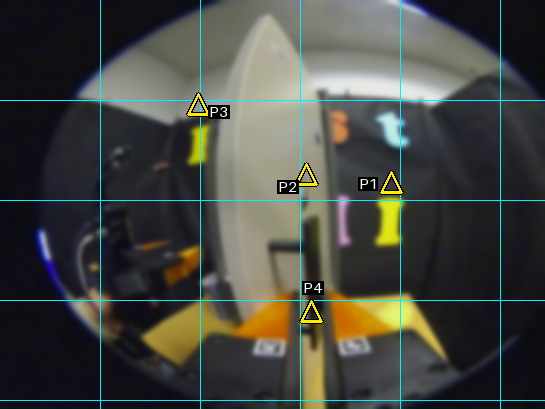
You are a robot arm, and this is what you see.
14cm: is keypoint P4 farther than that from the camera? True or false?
False
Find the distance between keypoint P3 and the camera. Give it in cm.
103.1cm
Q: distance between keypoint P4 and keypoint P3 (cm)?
139.4cm
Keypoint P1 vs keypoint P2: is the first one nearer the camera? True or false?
False
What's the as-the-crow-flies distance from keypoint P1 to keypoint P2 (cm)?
71.2cm
